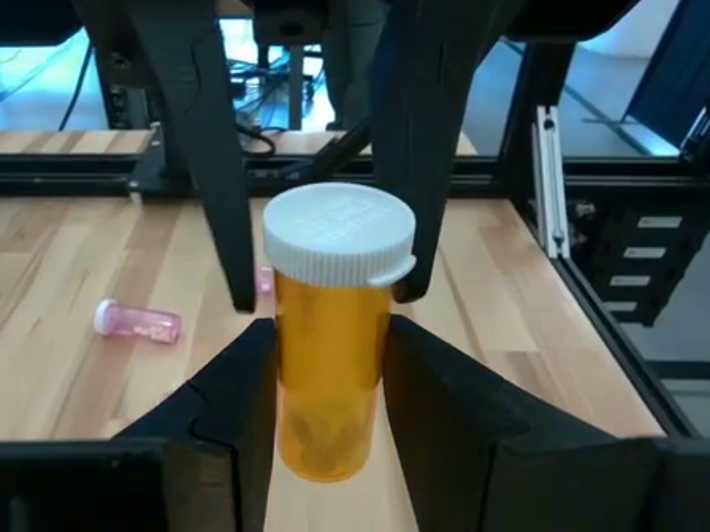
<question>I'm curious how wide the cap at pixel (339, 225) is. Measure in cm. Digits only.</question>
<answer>2.4</answer>
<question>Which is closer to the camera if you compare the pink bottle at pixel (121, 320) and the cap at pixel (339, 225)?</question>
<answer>cap</answer>
